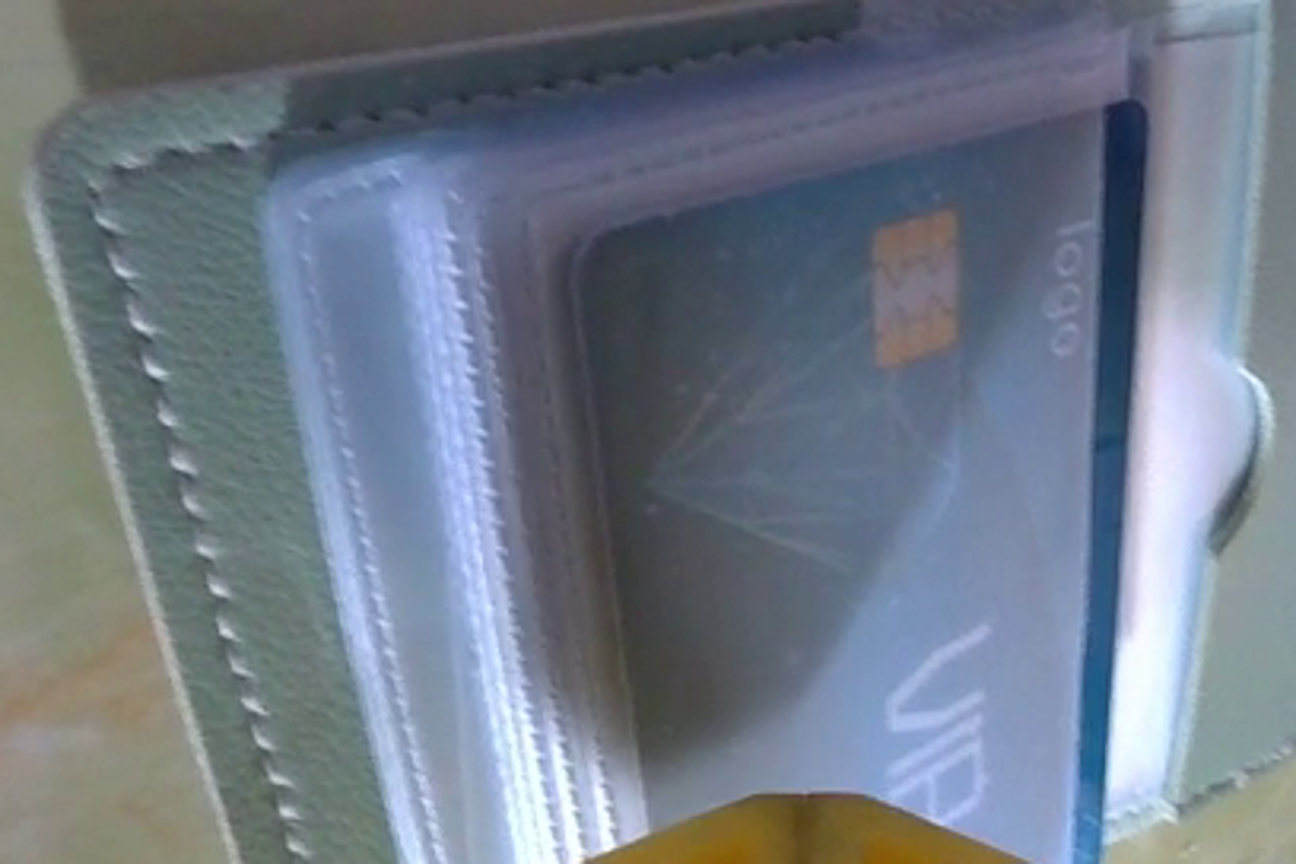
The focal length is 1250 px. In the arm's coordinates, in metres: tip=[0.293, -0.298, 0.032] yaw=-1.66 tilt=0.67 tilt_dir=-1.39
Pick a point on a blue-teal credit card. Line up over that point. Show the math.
Blue-teal credit card: at (856, 459)
Spot straight below the gripper: (765, 752)
Gap right in the picture ≈ 0.009 m
Gap up in the picture ≈ 0.023 m
Picture right, in the arm's axes = (cos(yaw), sin(yaw)) = (cos(-1.66), sin(-1.66)) = (-0.089, -0.996)
Picture up, in the arm's axes = (-sin(yaw), cos(yaw)) = (0.996, -0.089)
Move = gap right × picture right + gap up × picture up = 0.009 × (-0.089, -0.996) + 0.023 × (0.996, -0.089) = (0.022, -0.011) m
Goal = tip + move = (0.293, -0.298) + (0.022, -0.011) = (0.315, -0.309) m
Distance to move = √(0.022² + (-0.011)²) = 0.025 m
Lined up before the move (within 0.02 m)? 0.025 ≥ 0.02, so no
